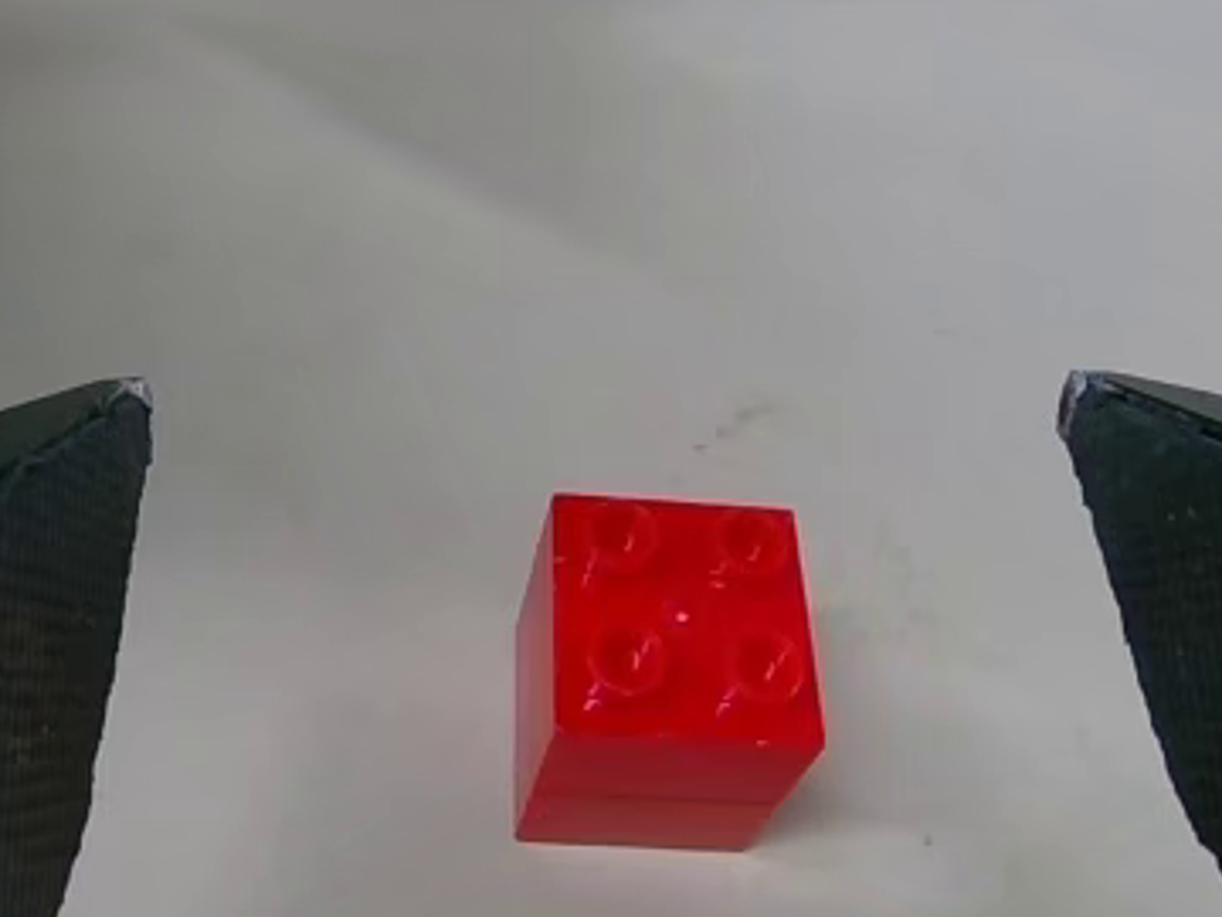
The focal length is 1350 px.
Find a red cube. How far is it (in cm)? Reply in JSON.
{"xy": [670, 708], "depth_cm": 15.7}
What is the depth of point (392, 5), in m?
0.28
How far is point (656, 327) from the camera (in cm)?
23.6
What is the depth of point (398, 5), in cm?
28.2
